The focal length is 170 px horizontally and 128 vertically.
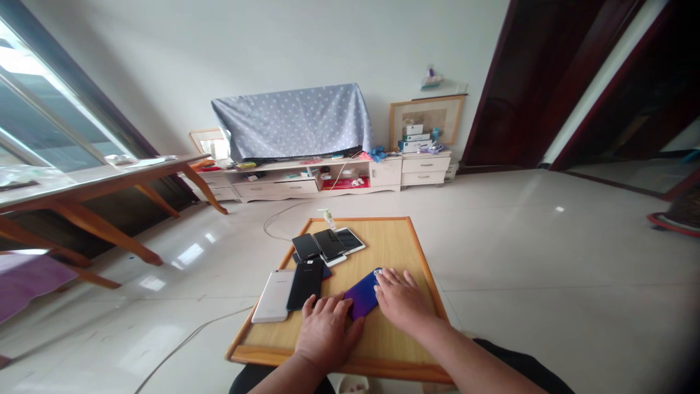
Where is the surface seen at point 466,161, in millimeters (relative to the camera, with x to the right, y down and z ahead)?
(1450, -686, 2202)

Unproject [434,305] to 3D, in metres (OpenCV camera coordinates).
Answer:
(0.184, 0.304, 0.387)

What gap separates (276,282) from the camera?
0.475 meters

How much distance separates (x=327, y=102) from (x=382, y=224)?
5.140 ft

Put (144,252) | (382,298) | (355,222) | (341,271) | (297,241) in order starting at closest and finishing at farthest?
(382,298)
(341,271)
(297,241)
(355,222)
(144,252)

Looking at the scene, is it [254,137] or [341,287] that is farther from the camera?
[254,137]

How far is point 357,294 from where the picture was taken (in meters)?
0.422

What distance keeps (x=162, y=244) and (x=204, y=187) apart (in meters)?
0.720

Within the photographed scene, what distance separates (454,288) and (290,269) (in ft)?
2.713

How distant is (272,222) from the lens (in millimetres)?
1637

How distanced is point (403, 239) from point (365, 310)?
0.978ft

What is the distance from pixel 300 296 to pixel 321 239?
249 millimetres

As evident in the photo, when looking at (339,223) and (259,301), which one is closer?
(259,301)

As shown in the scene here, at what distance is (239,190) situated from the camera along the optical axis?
82.65 inches

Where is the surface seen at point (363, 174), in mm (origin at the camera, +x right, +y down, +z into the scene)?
(145, -467, 2180)

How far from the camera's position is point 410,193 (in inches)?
76.93

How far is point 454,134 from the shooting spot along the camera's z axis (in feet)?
6.332

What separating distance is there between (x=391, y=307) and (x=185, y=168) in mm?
1960

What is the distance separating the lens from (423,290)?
0.428m

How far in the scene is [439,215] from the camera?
1.613 metres

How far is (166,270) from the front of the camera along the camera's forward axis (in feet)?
4.452

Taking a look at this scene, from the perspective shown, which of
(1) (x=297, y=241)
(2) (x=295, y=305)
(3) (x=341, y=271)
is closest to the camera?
(2) (x=295, y=305)

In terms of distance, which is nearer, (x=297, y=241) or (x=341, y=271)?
(x=341, y=271)
